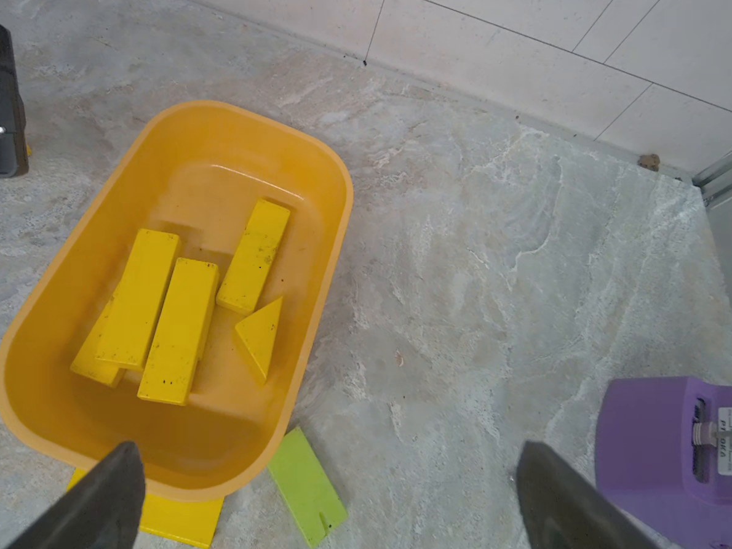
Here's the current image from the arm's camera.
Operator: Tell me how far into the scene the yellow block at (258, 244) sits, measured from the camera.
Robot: Depth: 33.7 centimeters.
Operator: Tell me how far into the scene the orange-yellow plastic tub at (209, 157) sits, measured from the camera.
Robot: Depth: 37.3 centimeters.
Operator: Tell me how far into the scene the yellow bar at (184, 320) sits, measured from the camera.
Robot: Depth: 28.4 centimeters.
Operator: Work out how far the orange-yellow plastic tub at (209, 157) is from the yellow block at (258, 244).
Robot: That's roughly 9.4 centimeters.
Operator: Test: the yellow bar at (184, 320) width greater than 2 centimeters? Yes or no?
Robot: yes
